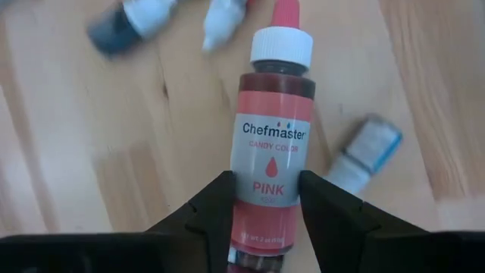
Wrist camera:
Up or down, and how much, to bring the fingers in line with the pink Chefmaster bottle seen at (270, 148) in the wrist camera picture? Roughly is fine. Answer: Up by 2 centimetres
